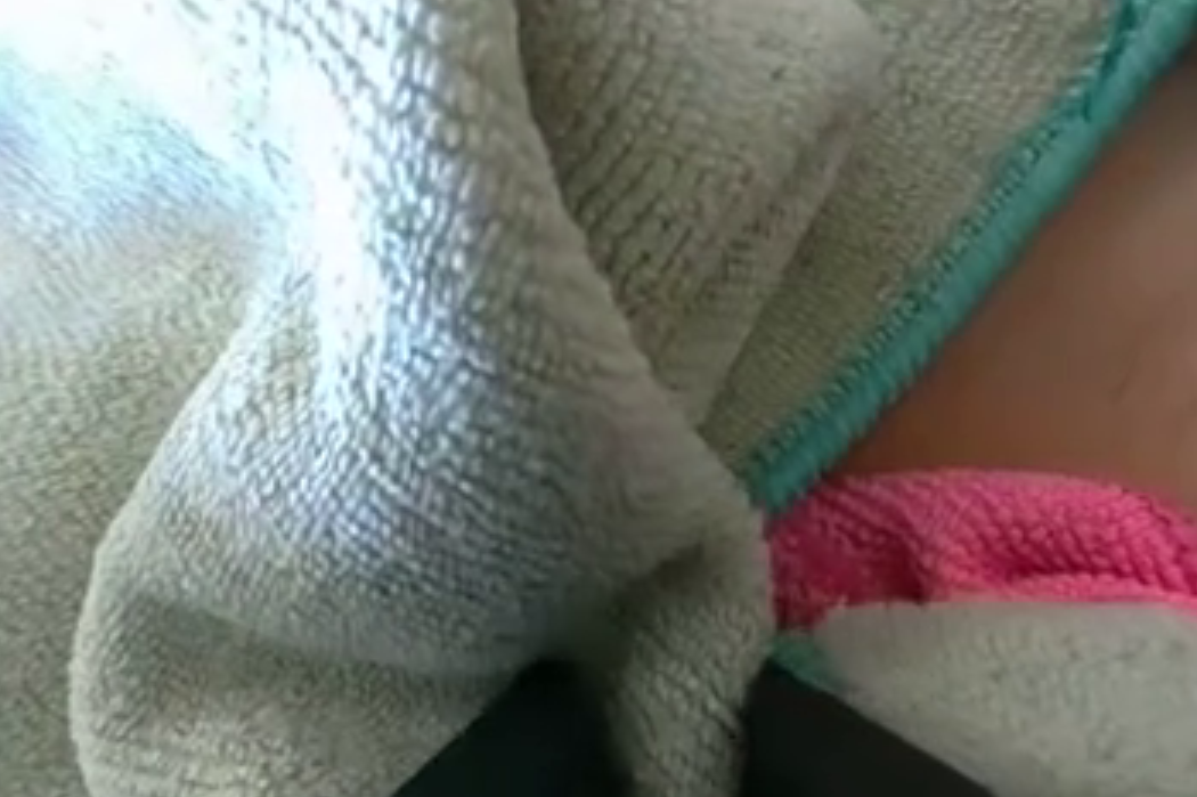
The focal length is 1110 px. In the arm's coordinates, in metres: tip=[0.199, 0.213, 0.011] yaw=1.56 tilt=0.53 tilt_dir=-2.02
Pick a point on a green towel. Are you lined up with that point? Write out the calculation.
Green towel: pixel (497, 196)
Where the gripper would land: (659, 710)
Gap right in the image: about -0.001 m
Gap up in the image: about 0.046 m
Image right, in the arm's axes = (cos(yaw), sin(yaw)) = (cos(1.56), sin(1.56)) = (0.011, 1.000)
Image up, in the arm's axes = (-sin(yaw), cos(yaw)) = (-1.000, 0.011)
Move = gap right * image right + gap up * image up = -0.001 * (0.011, 1.000) + 0.046 * (-1.000, 0.011) = (-0.046, 0.000) m
Goal = tip + move = (0.199, 0.213) + (-0.046, 0.000) = (0.153, 0.213) m
Distance to move = sqrt((-0.046)^2 + 0.000^2) = 0.046 m
Lined up (within 0.02 m)? 0.046 >= 0.02, so no
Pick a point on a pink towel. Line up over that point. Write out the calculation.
Pink towel: pixel (925, 538)
Where the gripper would land: (659, 710)
Gap right in the image: about 0.024 m
Gap up in the image: about 0.018 m
Image right, in the arm's axes = (cos(yaw), sin(yaw)) = (cos(1.56), sin(1.56)) = (0.011, 1.000)
Image up, in the arm's axes = (-sin(yaw), cos(yaw)) = (-1.000, 0.011)
Move = gap right * image right + gap up * image up = 0.024 * (0.011, 1.000) + 0.018 * (-1.000, 0.011) = (-0.018, 0.024) m
Goal = tip + move = (0.199, 0.213) + (-0.018, 0.024) = (0.181, 0.237) m
Distance to move = sqrt((-0.018)^2 + 0.024^2) = 0.030 m
Lined up before moving (within 0.02 m)? 0.030 >= 0.02, so no
